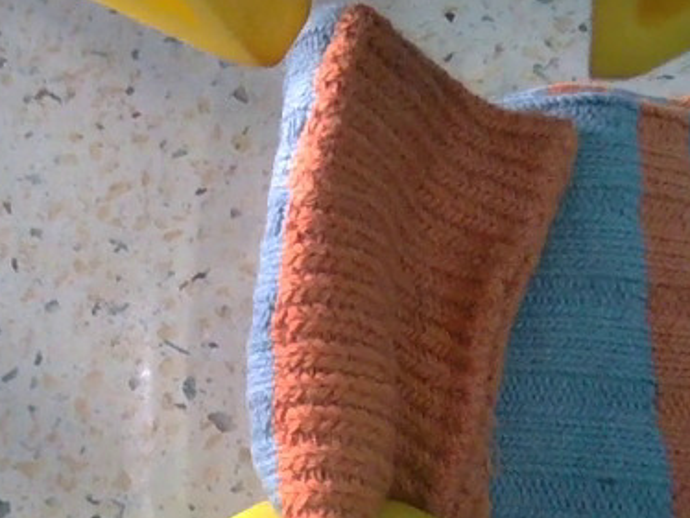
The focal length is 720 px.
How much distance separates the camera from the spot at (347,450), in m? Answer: 0.081 m.
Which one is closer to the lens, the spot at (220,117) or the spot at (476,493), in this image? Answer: The spot at (476,493).
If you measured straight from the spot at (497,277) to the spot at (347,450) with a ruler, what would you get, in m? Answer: 0.032 m.
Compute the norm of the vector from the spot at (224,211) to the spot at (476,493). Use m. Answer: 0.063 m.
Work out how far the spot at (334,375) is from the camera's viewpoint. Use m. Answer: 0.084 m.
